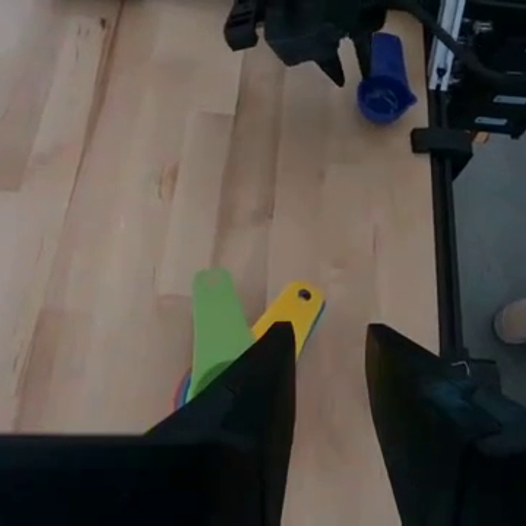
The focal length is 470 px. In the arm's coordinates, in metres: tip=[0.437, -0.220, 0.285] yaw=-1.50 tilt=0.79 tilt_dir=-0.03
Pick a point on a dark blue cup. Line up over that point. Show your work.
Dark blue cup: at (386, 97)
Going straight down, the gripper lands at: (272, 447)
Offset right in the picture: about 0.107 m
Offset up in the picture: about 0.331 m
Picture right, in the arm's axes = (cos(yaw), sin(yaw)) = (cos(-1.50), sin(-1.50)) = (0.071, -0.997)
Picture up, in the arm's axes = (-sin(yaw), cos(yaw)) = (0.997, 0.071)
Move = offset right * picture right + offset up * picture up = 0.107 * (0.071, -0.997) + 0.331 * (0.997, 0.071) = (0.338, -0.083) m
Goal = tip + move = (0.437, -0.220) + (0.338, -0.083) = (0.775, -0.303) m
Distance to move = sqrt(0.338^2 + (-0.083)^2) = 0.348 m
Lined up before the move (within 0.02 m)? 0.348 >= 0.02, so no
